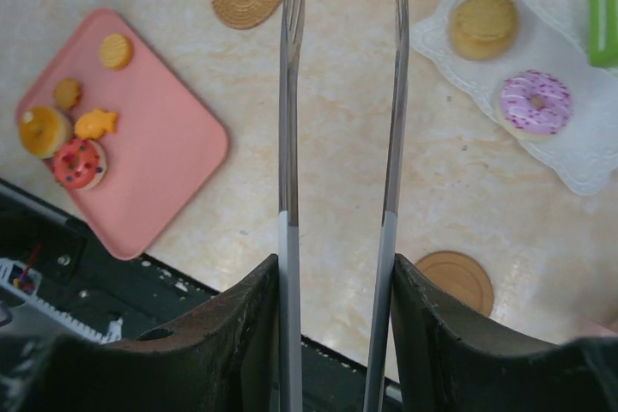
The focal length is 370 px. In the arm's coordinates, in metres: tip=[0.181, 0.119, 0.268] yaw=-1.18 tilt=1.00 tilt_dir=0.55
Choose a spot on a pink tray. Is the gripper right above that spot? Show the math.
Pink tray: pixel (166, 146)
Going straight down, the gripper lands at: (399, 254)
Offset right in the image ≈ -0.296 m
Offset up in the image ≈ 0.136 m
Image right, in the arm's axes = (cos(yaw), sin(yaw)) = (cos(-1.18), sin(-1.18)) = (0.381, -0.925)
Image up, in the arm's axes = (-sin(yaw), cos(yaw)) = (0.925, 0.381)
Move = offset right × image right + offset up × image up = -0.296 × (0.381, -0.925) + 0.136 × (0.925, 0.381) = (0.013, 0.326) m
Target = tip + move = (0.181, 0.119) + (0.013, 0.326) = (0.194, 0.445) m
Distance to move = √(0.013² + 0.326²) = 0.326 m
Lined up (within 0.02 m)? 0.326 ≥ 0.02, so no
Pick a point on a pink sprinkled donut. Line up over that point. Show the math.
Pink sprinkled donut: pixel (536, 100)
Going straight down, the gripper lands at: (399, 254)
Offset right in the image ≈ 0.133 m
Offset up in the image ≈ 0.144 m
Image right, in the arm's axes = (cos(yaw), sin(yaw)) = (cos(-1.18), sin(-1.18)) = (0.381, -0.925)
Image up, in the arm's axes = (-sin(yaw), cos(yaw)) = (0.925, 0.381)
Move = offset right × image right + offset up × image up = 0.133 × (0.381, -0.925) + 0.144 × (0.925, 0.381) = (0.184, -0.068) m
Target = tip + move = (0.181, 0.119) + (0.184, -0.068) = (0.365, 0.051) m
Distance to move = √(0.184² + (-0.068)²) = 0.196 m
Lined up before moving (within 0.02 m)? 0.196 ≥ 0.02, so no
